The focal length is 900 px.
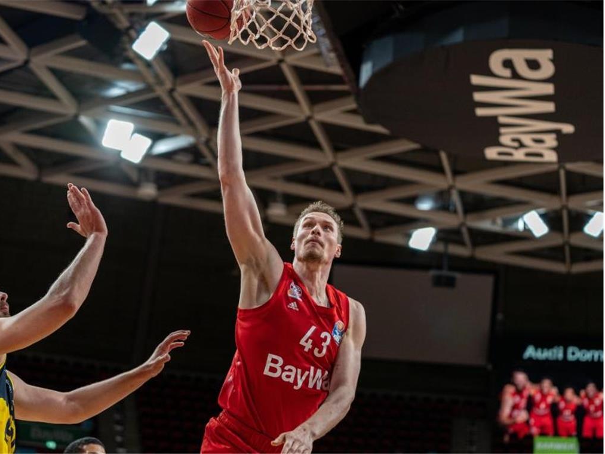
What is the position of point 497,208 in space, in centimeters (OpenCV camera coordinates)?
(459, -44, 2126)

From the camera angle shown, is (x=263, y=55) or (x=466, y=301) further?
(x=466, y=301)

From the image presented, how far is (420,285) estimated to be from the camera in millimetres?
23193

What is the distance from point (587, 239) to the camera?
22293 millimetres

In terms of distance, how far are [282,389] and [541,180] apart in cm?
1586

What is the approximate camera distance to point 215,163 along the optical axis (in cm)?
1983

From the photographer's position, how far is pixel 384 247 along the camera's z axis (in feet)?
80.9

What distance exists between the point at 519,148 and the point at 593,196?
29.3 ft

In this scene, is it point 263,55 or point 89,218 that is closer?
point 89,218

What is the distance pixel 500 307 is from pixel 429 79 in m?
15.4

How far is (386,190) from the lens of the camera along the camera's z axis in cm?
2071

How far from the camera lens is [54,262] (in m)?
23.2

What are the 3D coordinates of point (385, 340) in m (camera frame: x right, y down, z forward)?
(2.12, 2.89, 23.11)

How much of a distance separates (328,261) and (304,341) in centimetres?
49

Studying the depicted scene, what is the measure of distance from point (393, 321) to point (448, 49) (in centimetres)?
1459

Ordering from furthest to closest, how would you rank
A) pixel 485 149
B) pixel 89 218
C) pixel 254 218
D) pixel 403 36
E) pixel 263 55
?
pixel 263 55 → pixel 485 149 → pixel 403 36 → pixel 254 218 → pixel 89 218

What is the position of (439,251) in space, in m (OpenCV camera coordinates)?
(3.61, 0.64, 23.87)

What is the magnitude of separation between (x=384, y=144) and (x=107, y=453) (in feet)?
29.3

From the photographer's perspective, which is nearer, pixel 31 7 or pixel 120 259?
pixel 31 7

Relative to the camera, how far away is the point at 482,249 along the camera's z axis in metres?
23.6

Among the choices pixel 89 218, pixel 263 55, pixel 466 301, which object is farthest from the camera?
pixel 466 301

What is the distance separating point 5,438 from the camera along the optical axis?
4.40 m

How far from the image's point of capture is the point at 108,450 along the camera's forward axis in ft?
66.1
